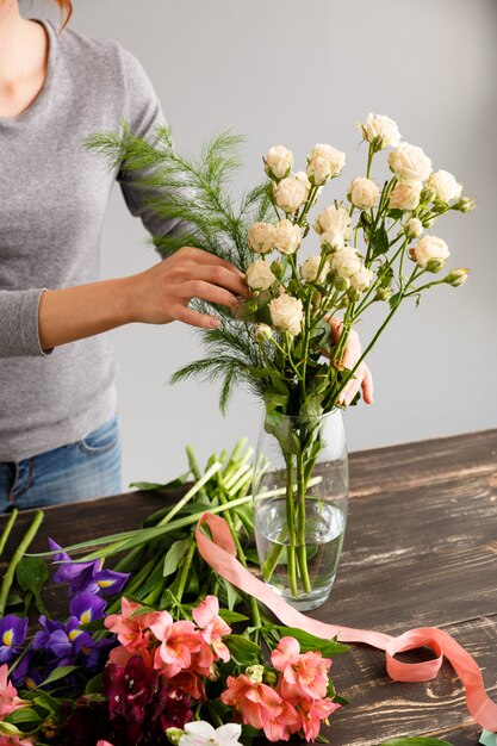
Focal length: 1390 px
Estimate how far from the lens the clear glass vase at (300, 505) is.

~1.78 m.

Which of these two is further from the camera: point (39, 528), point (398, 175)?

Point (39, 528).

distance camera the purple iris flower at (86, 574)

~1.79 m.

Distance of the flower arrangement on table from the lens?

~1.68 m.

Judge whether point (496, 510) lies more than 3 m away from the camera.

No.

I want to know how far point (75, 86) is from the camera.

~2.34 m.

